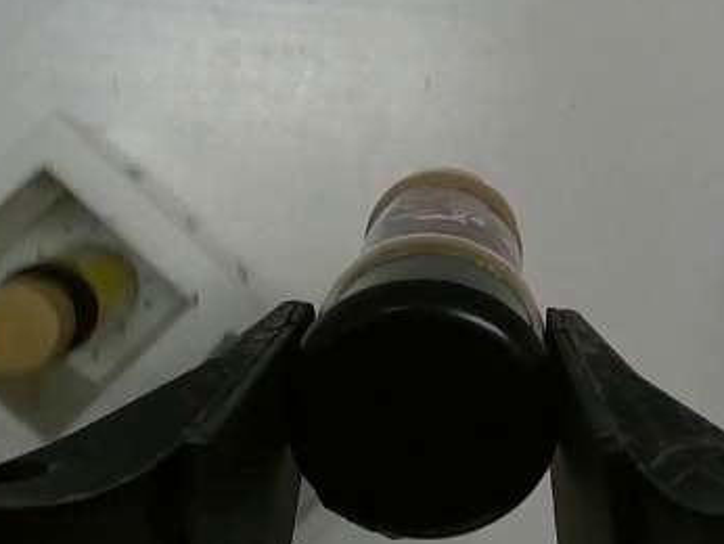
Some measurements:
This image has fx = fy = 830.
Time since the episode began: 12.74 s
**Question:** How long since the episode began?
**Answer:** It has been 12.74 s since the episode began.

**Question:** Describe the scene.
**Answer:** A black two-fingered gripper holds a jar or bottle with a black top and a printed label over a pale, plain surface. To the left is a blurry white square frame or box with a round, tan-topped object and something yellow inside it.

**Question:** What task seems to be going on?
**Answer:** Gripping a jar or bottle

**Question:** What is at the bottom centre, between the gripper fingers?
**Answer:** It is a jar or bottle with a round black top.

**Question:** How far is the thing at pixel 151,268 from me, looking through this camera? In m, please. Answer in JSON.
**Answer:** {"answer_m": 0.34}

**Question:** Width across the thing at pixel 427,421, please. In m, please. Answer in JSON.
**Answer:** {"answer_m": 0.04}

